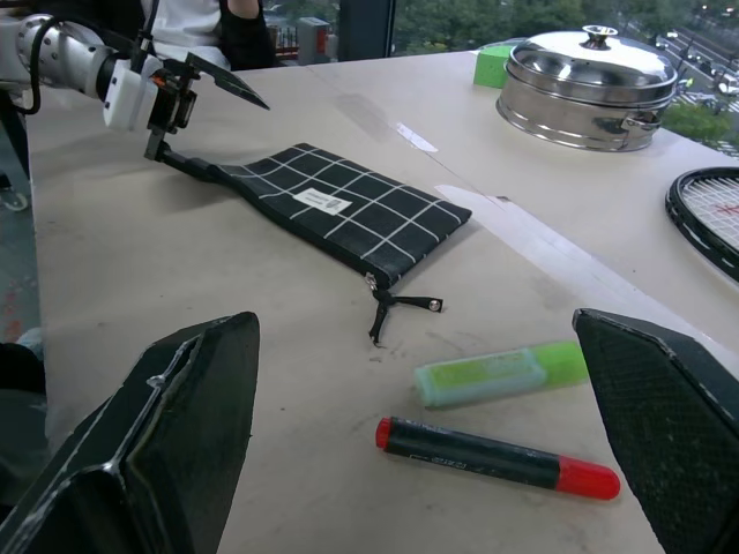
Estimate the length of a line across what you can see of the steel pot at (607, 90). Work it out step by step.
Physical size ≈ 19.8 cm
Edges: (505, 70), (669, 102)
Size in the image = √((669 − 505)² + (102 − 70)²) = 167 px
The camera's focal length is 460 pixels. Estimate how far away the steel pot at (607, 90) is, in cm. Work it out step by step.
Depth = focal length × physical size ÷ size in the image = 460 × 19.8 ÷ 167 = 54.5 cm
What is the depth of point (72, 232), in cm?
35.2
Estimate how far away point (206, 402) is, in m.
0.07
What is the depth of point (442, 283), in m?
0.33
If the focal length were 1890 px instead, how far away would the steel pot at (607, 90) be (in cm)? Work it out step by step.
Depth = focal length × physical size ÷ size in the image = 1890 × 19.8 ÷ 167 = 224.1 cm
